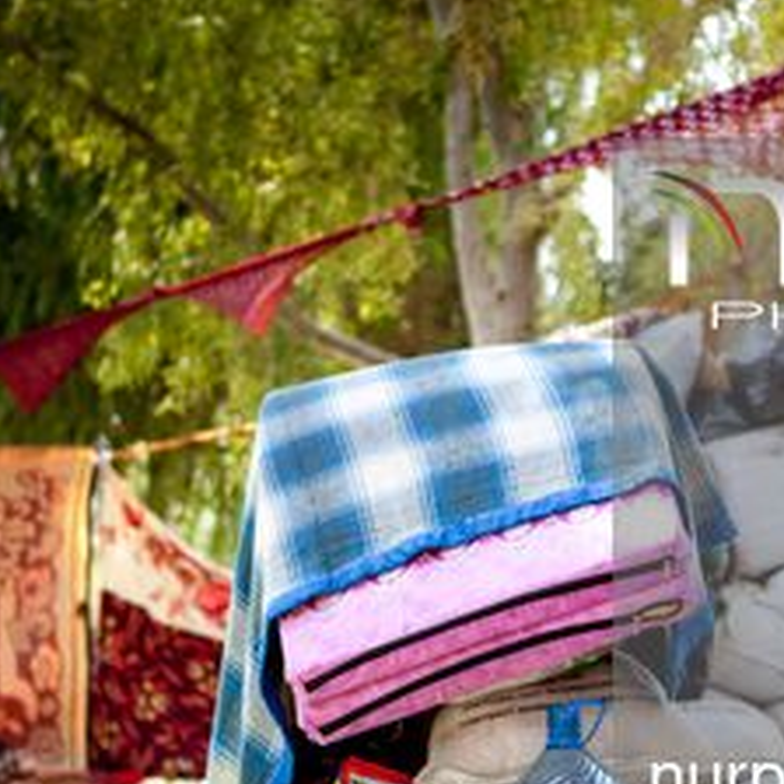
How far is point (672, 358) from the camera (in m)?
4.31
